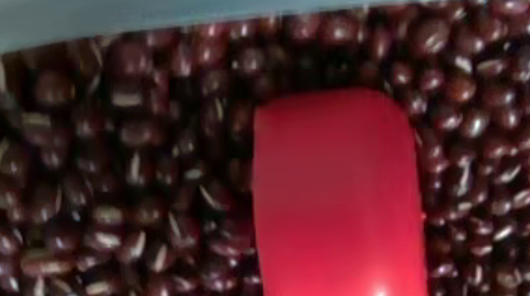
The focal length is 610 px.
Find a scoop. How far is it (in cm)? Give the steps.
Position in the image: (336, 203)
Opposite edges: (261, 262), (423, 255)
Size in the image = √((423 - 261)² + (262 - 255)²) = 162 px
Actual size ≈ 3.0 cm
Depth = focal length × actual size / size in the image = 610 × 3.0 / 162 = 11.3 cm
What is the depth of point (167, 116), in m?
0.111
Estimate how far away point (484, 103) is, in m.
0.121
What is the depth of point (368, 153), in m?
0.109
